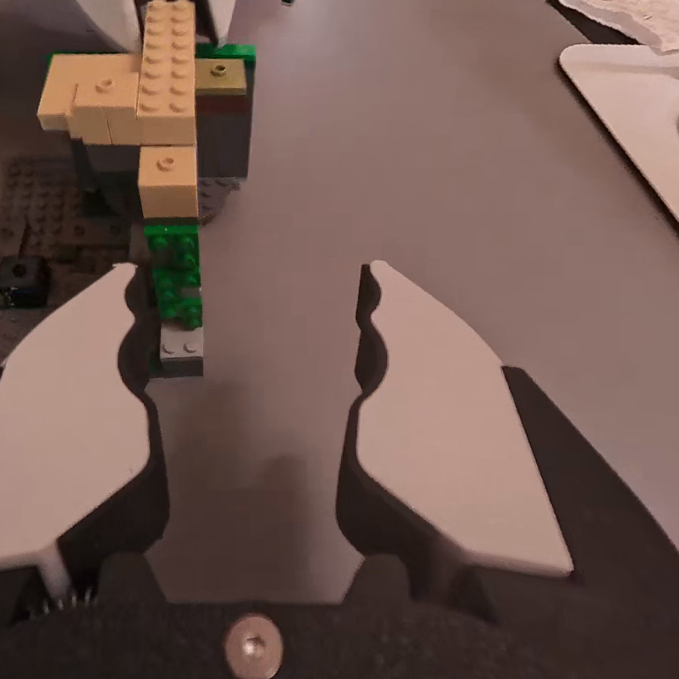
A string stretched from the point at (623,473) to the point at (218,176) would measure 7.6 inches.
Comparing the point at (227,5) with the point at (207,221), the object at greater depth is the point at (207,221).
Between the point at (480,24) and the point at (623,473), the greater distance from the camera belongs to the point at (480,24).
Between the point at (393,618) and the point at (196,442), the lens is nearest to the point at (393,618).
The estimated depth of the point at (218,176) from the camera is 7.6 inches.
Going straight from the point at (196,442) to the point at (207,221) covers 4.4 inches.
